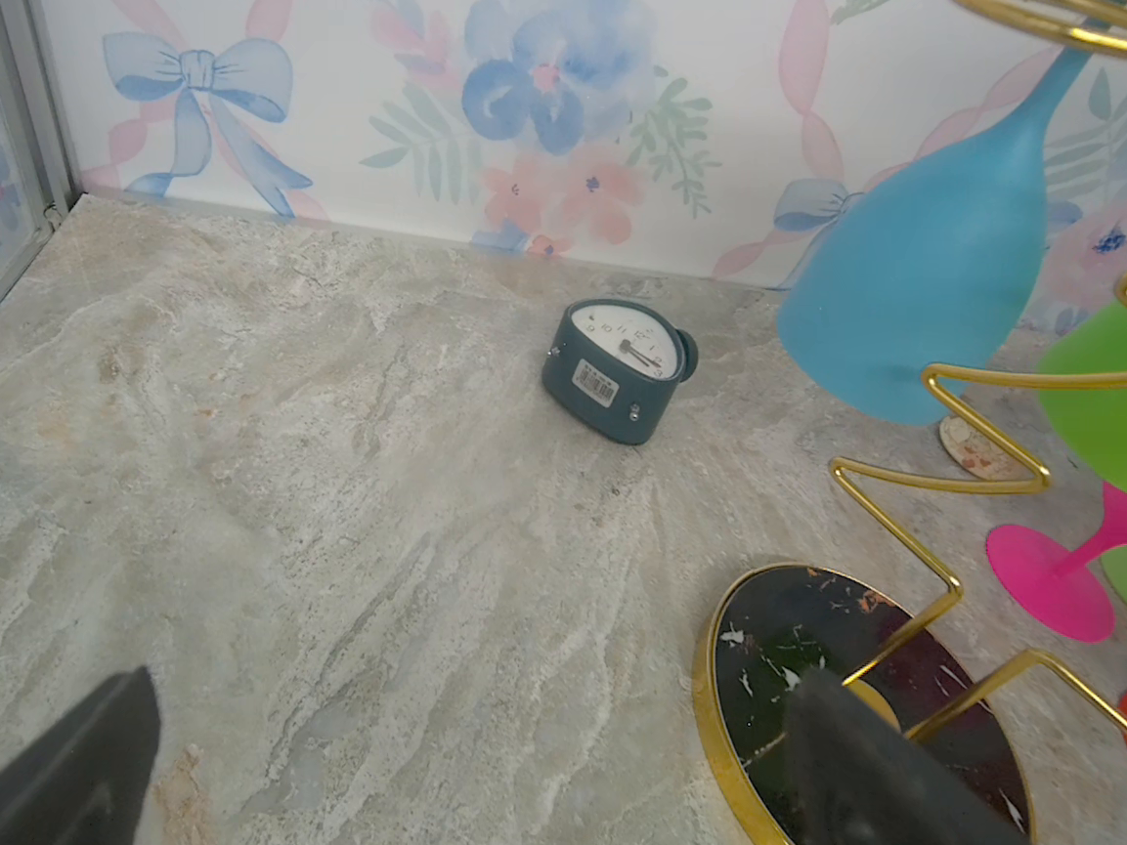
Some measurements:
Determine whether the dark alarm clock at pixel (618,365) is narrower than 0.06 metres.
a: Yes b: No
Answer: b
